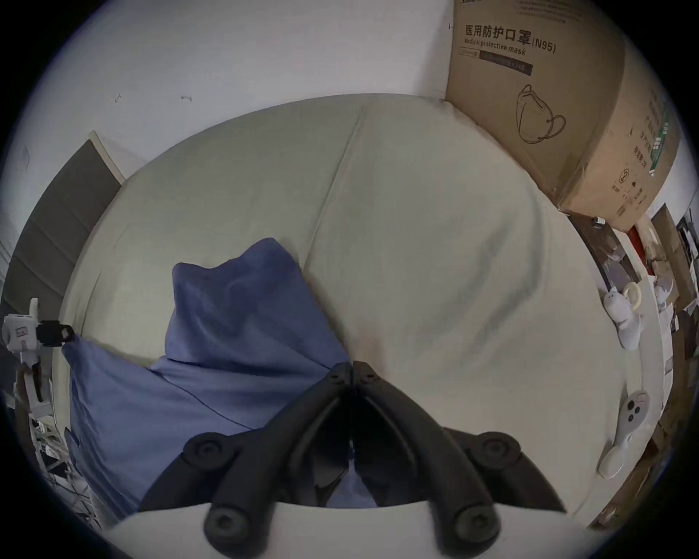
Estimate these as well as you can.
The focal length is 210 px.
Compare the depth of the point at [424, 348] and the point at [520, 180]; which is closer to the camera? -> the point at [424, 348]
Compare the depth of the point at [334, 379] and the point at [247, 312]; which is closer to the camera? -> the point at [334, 379]
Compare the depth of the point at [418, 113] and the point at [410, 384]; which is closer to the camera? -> the point at [410, 384]
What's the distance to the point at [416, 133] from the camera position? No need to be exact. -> 306 mm
